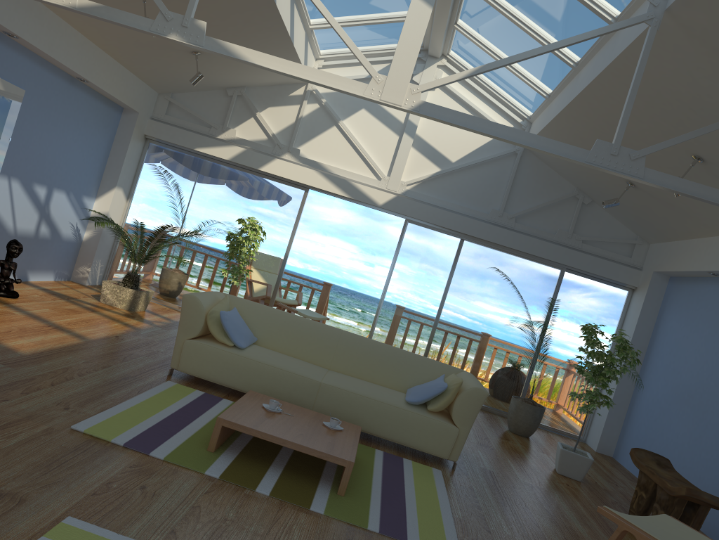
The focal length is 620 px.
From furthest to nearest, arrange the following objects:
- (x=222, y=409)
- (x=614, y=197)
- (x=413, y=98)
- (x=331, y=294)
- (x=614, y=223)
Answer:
(x=331, y=294)
(x=614, y=223)
(x=614, y=197)
(x=222, y=409)
(x=413, y=98)

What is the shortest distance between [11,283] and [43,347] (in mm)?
1631

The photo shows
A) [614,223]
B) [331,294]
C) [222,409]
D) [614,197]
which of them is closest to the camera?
[222,409]

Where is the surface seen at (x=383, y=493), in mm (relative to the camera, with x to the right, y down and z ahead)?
(142, 1311, 3650)

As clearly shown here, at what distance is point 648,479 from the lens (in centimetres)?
475

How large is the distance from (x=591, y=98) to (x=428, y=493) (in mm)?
3573

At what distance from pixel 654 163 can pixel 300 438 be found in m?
4.10

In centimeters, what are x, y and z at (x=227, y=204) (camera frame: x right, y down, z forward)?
(-168, -84, 794)

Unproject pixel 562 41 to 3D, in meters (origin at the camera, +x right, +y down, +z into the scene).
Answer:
(1.22, -1.37, 3.75)

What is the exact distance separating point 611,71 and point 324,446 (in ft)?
11.5

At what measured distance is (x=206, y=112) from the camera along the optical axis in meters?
7.94

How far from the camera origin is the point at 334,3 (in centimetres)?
638

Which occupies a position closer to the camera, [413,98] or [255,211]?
[413,98]

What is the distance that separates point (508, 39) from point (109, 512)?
557 centimetres

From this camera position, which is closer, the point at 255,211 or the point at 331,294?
the point at 255,211

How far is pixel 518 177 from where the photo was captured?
773 cm

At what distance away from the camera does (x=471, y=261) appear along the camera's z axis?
772cm

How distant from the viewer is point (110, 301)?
22.4 ft

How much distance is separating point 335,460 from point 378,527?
432 mm

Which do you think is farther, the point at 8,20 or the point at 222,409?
the point at 8,20

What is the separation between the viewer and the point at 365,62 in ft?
12.5

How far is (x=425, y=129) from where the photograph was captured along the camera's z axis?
25.5 ft

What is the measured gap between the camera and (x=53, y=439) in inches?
119
